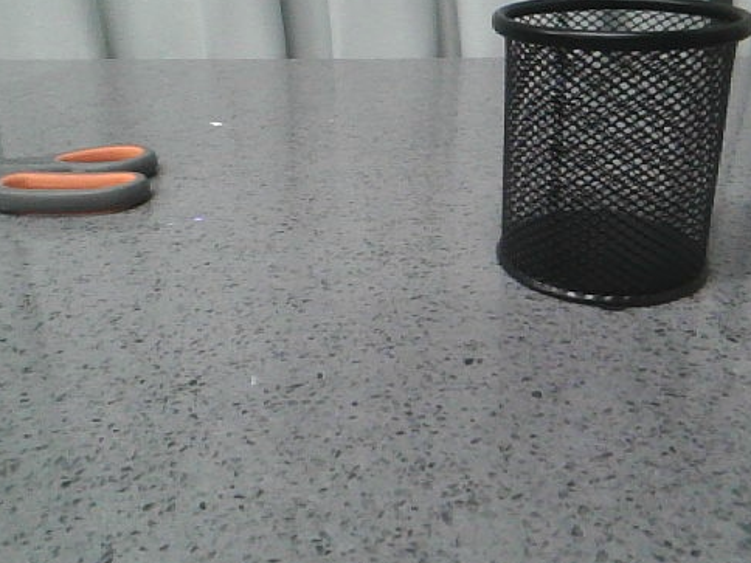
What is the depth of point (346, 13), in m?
0.657
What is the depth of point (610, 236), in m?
0.260
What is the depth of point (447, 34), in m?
0.719
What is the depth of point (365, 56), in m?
0.674
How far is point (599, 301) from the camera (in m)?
0.271
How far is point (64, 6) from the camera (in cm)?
65.0
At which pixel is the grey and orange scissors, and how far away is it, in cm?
(93, 179), 37.4 cm
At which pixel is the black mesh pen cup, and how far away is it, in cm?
(615, 140), 24.9 cm
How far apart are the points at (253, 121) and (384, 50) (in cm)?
13.4
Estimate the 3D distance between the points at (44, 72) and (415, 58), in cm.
32.3
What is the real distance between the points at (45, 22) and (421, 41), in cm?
32.3
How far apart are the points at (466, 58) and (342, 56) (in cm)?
11.1
